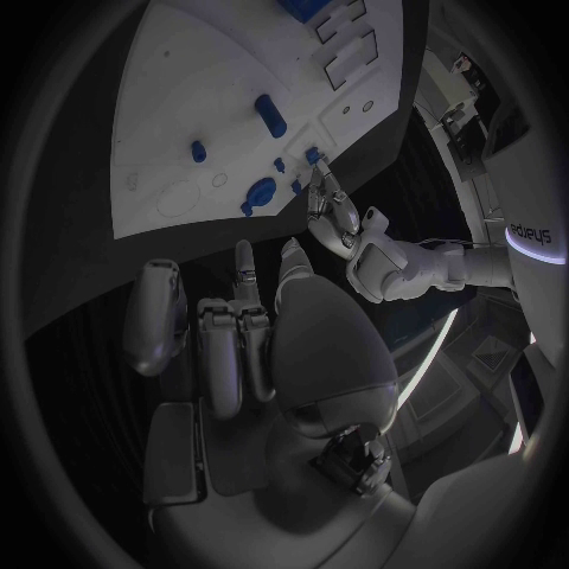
Depth of the surface at (255, 107) from the viewer?
Answer:
Looks like 11.7 cm.
Give me the range from the camera to the surface at (162, 204).
Answer:
16.7 cm.
How far does the camera sit from the surface at (390, 142)?
Answer:
I'd say 35.3 cm.
Which is nearest the camera out of the surface at (407, 390) and the surface at (219, 147)?
Answer:
The closer one is the surface at (219, 147).
Tell me the distance between the camera and the surface at (195, 193).
Answer:
19.3 cm from the camera.
Depth estimate for the surface at (363, 130), please.
Answer:
Around 25.0 cm.
